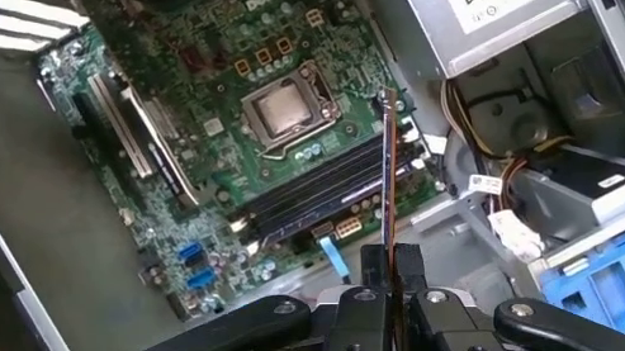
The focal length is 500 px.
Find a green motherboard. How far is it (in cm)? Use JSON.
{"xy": [255, 77], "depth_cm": 38.7}
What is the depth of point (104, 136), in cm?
39.1
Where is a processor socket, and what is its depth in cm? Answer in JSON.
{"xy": [292, 108], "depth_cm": 39.2}
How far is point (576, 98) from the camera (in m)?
0.271
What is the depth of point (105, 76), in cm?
38.9
